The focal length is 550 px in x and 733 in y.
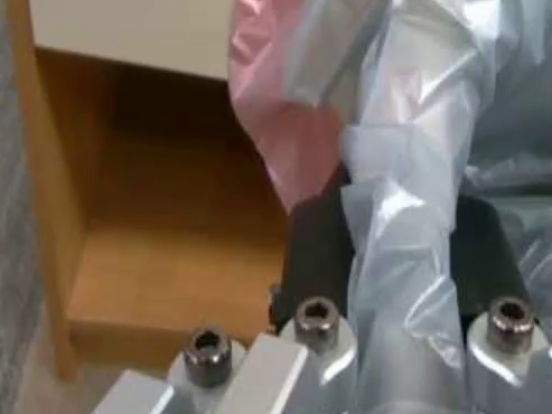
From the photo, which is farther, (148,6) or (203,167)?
(203,167)

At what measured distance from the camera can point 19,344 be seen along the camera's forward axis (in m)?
0.534

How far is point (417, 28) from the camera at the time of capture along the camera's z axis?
0.107 metres

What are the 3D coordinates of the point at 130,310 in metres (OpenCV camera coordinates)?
(-0.124, 0.067, 0.492)

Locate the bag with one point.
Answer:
(405, 271)

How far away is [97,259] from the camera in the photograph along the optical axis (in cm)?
51.2

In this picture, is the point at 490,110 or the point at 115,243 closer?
the point at 490,110

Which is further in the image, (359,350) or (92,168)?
(92,168)

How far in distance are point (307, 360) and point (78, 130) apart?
415 mm

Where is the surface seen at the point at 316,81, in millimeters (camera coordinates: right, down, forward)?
(10, -23, 134)

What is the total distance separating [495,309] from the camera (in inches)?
3.40

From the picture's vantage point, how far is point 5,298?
55.8 centimetres

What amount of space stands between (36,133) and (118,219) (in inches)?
6.96

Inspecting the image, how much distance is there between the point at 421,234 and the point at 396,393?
0.071ft

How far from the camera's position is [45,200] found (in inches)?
15.90

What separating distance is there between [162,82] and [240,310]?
0.260 metres

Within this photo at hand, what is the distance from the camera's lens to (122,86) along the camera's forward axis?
0.638 m

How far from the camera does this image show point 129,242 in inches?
20.80
